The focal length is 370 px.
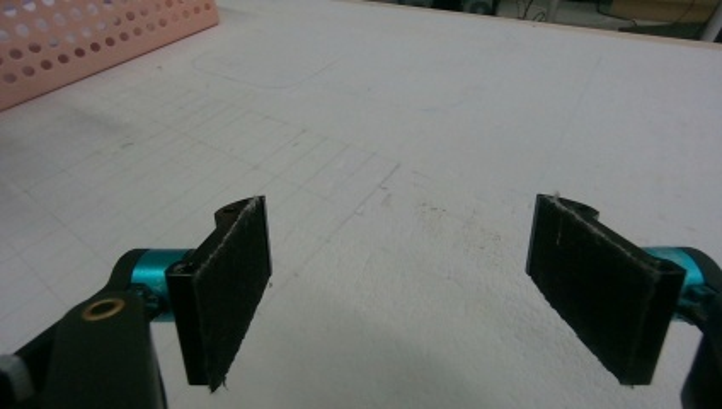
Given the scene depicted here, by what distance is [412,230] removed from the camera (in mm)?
185

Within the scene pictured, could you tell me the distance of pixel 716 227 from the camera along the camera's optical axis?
0.569 ft

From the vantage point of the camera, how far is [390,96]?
0.945 feet

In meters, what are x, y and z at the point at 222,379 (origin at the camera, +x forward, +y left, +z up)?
(0.072, 0.027, -0.034)

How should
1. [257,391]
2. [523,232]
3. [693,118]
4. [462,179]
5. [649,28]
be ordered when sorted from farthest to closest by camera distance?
[649,28], [693,118], [462,179], [523,232], [257,391]

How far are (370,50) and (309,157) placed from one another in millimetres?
176

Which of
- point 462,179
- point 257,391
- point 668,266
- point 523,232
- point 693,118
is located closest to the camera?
point 668,266

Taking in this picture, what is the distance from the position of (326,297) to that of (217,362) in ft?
0.30

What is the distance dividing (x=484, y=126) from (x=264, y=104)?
168 mm

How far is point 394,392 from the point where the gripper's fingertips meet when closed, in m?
0.06

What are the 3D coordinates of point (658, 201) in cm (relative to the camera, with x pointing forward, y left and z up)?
(18.8, -15.3, 0.2)

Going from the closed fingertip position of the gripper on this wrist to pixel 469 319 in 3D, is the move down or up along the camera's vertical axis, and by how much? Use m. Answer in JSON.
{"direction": "down", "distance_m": 0.038}

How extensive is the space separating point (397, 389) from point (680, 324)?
0.343 ft

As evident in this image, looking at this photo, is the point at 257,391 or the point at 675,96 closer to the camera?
the point at 257,391

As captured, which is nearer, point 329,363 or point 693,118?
point 329,363

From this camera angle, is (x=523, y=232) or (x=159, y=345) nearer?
(x=159, y=345)

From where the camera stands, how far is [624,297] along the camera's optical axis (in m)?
0.07

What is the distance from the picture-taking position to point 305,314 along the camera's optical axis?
15.5 centimetres

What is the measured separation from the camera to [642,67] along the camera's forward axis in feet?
0.96

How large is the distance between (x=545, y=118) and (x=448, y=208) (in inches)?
4.50

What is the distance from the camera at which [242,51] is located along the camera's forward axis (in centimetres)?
38.4

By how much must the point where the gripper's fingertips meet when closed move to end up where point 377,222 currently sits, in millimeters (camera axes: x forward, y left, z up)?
(79, 0, 0)

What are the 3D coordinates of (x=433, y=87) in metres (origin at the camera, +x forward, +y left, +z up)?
(0.292, -0.058, 0.093)

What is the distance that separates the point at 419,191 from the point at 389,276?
5.9 centimetres

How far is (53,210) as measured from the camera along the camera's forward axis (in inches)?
8.61

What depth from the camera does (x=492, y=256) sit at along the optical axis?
0.17 metres

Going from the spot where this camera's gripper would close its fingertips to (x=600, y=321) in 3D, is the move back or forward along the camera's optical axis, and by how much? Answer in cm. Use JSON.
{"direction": "back", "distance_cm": 3.7}
